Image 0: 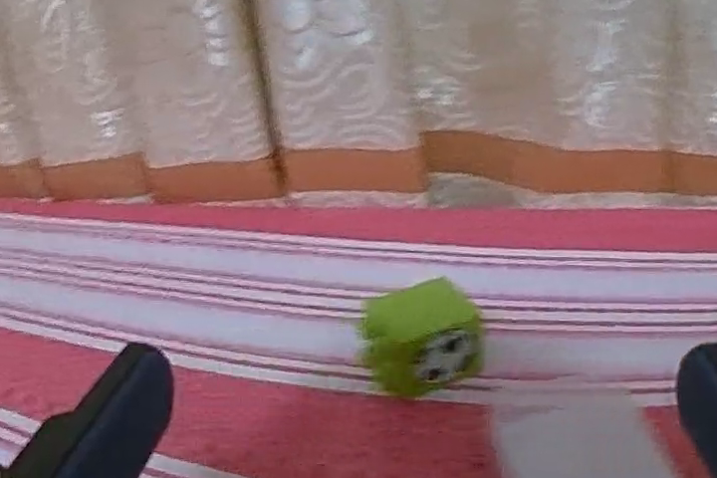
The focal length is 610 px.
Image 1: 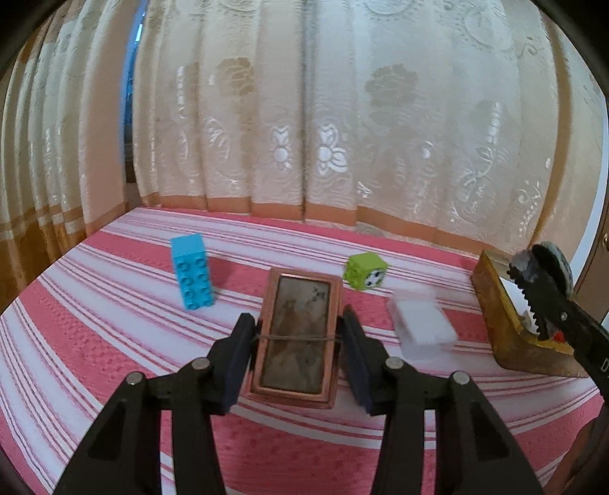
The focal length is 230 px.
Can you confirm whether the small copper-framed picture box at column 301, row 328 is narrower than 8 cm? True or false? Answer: True
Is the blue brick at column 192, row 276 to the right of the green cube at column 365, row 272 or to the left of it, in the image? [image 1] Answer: left
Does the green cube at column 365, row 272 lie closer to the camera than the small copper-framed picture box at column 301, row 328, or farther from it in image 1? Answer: farther
